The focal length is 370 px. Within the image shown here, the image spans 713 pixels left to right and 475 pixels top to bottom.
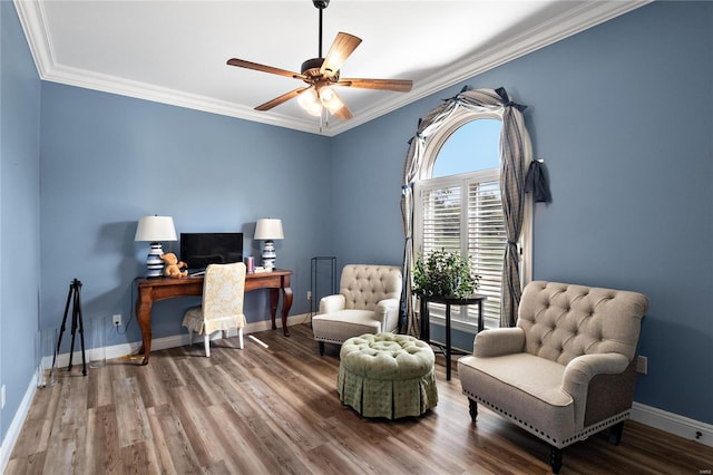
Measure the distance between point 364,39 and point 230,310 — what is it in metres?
2.89

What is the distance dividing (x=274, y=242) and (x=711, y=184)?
4.27 meters

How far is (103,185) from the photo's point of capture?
3.77 metres

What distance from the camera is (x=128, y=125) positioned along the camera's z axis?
3.90m

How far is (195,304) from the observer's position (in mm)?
4344

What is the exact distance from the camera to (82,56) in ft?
10.7

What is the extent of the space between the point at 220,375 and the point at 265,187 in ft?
8.13

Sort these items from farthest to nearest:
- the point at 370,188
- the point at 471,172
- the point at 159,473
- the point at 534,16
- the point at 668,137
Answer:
the point at 370,188 → the point at 471,172 → the point at 534,16 → the point at 668,137 → the point at 159,473

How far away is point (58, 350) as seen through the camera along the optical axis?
11.4 ft

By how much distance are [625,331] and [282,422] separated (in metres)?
2.19

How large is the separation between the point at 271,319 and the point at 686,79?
4.57 metres

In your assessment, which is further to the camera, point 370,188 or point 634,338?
point 370,188

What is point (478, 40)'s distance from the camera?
304 centimetres

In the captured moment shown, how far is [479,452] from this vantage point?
6.91 feet

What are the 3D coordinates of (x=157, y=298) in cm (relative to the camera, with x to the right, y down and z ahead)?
(-197, 60, 362)

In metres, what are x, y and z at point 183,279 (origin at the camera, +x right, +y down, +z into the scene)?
(-1.77, 0.43, 3.73)

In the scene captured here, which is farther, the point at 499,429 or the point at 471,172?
the point at 471,172

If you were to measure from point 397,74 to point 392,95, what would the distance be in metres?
0.53

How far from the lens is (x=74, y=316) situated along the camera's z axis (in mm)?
3334

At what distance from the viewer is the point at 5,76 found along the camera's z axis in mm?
2137

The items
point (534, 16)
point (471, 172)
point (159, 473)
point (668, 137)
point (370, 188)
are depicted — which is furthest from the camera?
point (370, 188)

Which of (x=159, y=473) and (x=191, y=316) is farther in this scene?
(x=191, y=316)

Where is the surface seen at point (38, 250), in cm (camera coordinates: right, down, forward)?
(-294, 12, 338)
